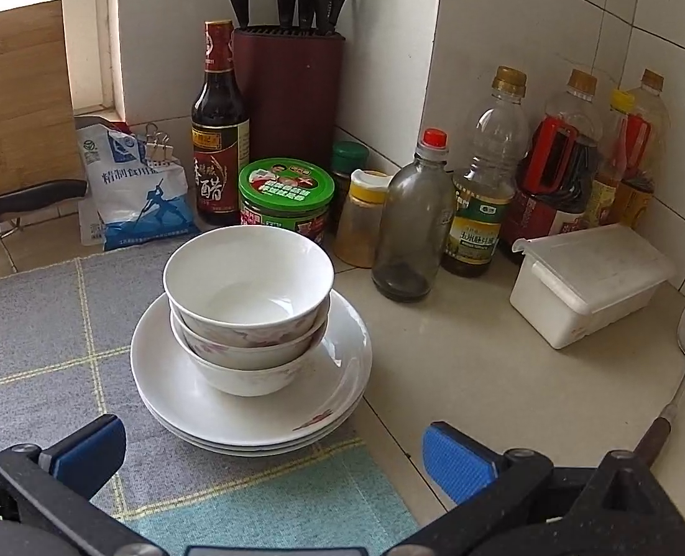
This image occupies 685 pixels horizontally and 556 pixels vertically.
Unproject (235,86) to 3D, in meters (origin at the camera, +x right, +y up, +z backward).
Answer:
(-0.110, 0.212, -0.469)

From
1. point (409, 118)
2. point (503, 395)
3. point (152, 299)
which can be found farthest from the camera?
point (409, 118)

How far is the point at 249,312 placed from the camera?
313mm

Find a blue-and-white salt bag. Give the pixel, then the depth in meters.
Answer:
[136, 194], 0.472 meters

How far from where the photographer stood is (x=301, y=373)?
338mm

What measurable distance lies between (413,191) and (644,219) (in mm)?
472

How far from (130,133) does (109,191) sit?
3.39 inches

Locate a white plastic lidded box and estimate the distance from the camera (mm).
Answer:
(589, 279), 413 mm

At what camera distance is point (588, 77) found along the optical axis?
1.492ft

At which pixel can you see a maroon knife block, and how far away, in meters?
(288, 87), 0.500 meters

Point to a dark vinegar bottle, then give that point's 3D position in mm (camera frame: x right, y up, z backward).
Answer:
(220,136), at (-127, 154, -476)

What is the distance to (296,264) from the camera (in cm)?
31.6

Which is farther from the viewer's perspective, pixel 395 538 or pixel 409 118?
pixel 409 118

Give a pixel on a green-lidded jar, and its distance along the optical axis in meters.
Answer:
(285,195), 0.459 meters

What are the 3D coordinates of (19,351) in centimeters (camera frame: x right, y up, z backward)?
(-27.7, -6.1, -32.9)

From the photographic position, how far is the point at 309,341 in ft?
0.95

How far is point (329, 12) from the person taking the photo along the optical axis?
1.534 feet

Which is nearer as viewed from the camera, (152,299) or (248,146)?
(152,299)

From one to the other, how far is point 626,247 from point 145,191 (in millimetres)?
571

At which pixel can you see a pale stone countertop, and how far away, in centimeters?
(478,374), 38.9 centimeters

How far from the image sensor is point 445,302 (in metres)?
0.47

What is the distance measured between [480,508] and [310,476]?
0.787ft

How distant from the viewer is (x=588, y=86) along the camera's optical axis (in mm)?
458
